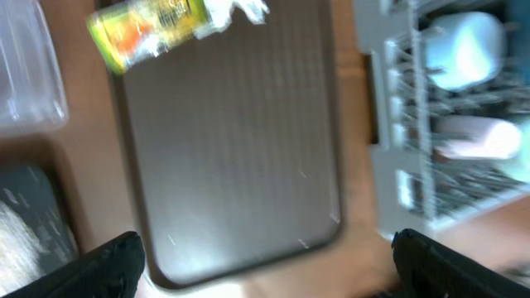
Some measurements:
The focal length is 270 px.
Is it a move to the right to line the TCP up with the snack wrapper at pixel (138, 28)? no
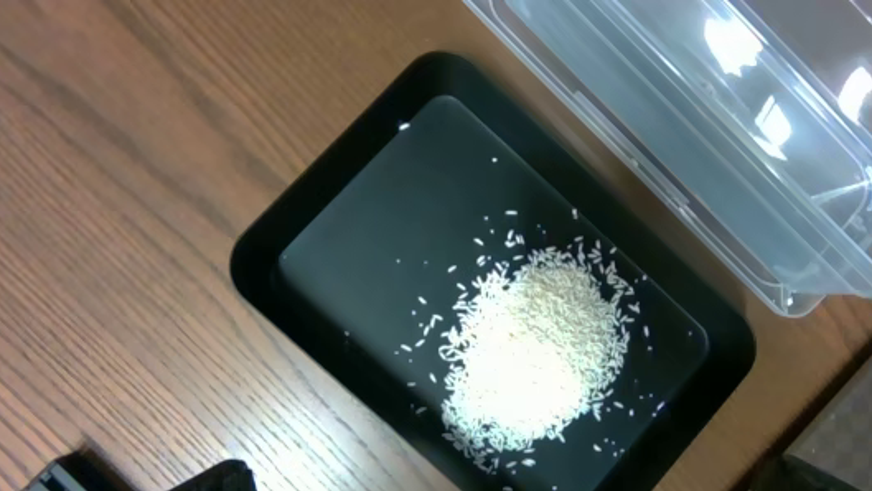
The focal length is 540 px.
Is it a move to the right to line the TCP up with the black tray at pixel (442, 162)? no
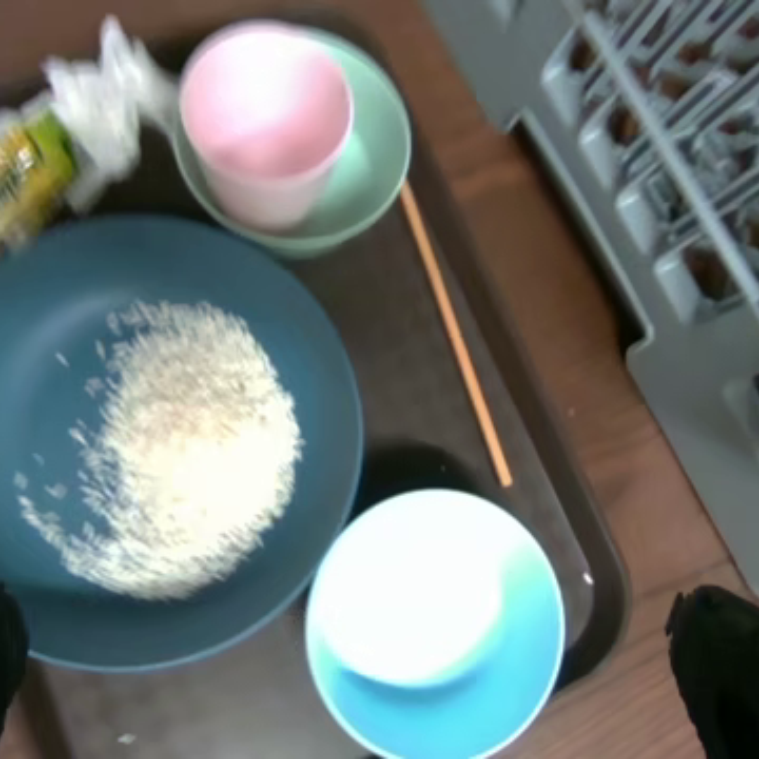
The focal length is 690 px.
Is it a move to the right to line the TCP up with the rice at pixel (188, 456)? no
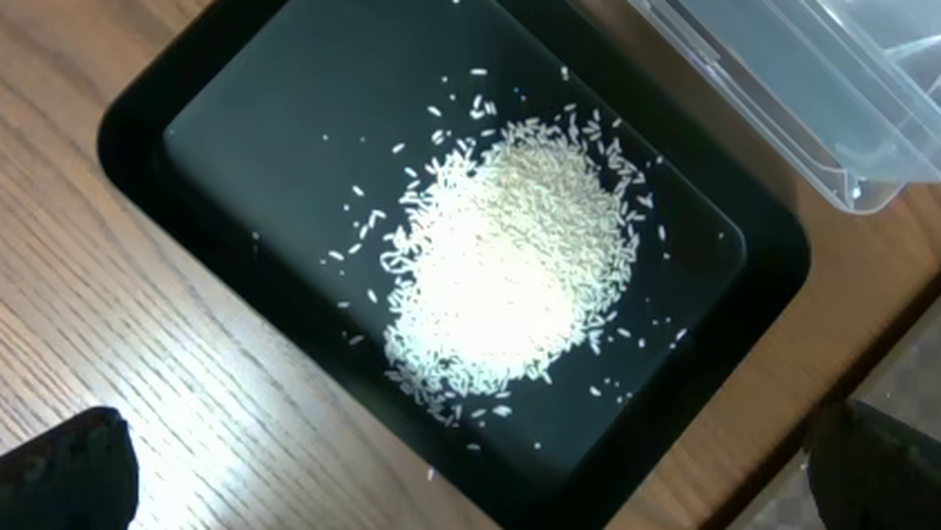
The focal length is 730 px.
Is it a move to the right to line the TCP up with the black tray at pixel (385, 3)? no
